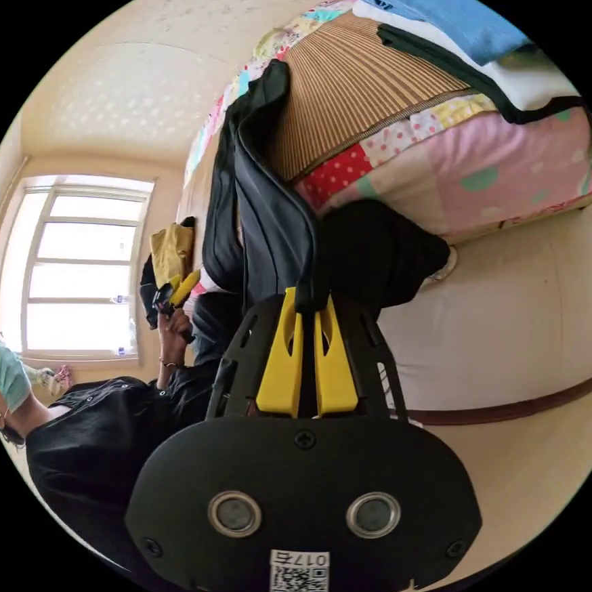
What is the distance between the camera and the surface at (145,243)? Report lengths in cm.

Estimated at 143.4cm.

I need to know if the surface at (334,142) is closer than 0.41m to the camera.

Yep

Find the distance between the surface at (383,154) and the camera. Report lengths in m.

Its depth is about 0.203m.

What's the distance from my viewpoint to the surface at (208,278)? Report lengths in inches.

The depth is 24.9in.

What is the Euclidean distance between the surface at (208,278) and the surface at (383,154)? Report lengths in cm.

Around 62.1cm, point to point.

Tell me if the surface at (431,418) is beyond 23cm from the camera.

Yep

